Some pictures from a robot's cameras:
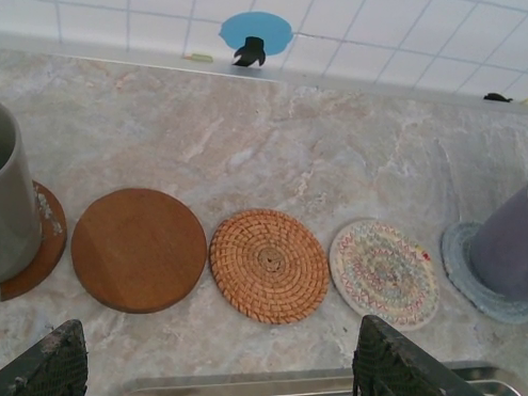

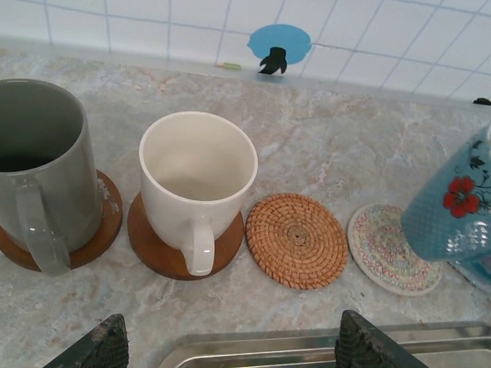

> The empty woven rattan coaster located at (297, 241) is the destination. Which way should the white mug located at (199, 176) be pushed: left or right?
Right
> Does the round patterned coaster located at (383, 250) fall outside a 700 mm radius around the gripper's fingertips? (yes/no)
No
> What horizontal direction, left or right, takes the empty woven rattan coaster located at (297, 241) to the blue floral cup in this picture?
Right
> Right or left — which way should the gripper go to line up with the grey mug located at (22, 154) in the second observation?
Left
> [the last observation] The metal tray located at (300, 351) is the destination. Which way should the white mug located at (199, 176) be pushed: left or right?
Right
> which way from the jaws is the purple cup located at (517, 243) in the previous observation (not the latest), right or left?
Right
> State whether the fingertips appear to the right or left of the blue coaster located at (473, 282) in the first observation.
Left
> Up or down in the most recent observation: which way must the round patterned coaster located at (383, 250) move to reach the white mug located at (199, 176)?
Up
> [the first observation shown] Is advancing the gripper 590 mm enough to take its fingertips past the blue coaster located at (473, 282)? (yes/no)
Yes
